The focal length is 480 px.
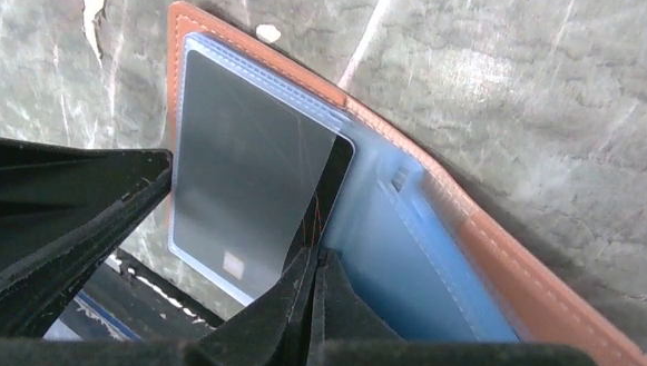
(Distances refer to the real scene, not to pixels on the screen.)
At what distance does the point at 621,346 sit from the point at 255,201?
104 millimetres

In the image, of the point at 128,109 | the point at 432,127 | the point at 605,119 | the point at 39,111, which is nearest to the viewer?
the point at 605,119

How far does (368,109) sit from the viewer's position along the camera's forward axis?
12.1cm

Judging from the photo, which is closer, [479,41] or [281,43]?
[479,41]

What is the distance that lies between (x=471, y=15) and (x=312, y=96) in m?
0.045

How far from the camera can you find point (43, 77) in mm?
220

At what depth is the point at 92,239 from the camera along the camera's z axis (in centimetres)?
14.5

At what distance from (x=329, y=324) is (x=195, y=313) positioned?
0.164 meters

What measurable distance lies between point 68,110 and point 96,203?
87mm

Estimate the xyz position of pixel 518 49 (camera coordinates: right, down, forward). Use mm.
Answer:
(38, -26, 94)

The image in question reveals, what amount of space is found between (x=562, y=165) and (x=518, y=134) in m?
0.011

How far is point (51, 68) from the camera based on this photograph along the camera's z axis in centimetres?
21.1

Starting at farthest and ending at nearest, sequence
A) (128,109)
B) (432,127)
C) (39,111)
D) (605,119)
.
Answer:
(39,111) → (128,109) → (432,127) → (605,119)

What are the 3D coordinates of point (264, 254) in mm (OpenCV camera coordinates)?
(-19, 24, 160)

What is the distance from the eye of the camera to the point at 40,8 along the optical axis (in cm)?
19.5

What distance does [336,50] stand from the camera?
0.120 meters

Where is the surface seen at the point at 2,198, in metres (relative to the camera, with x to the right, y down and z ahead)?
(-0.093, 0.005, 0.141)

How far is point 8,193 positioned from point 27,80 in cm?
10.5

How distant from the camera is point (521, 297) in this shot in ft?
0.360

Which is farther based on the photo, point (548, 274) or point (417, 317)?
point (417, 317)

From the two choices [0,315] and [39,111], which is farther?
[39,111]

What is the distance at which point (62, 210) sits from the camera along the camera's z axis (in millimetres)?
150

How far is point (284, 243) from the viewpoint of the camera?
152 millimetres
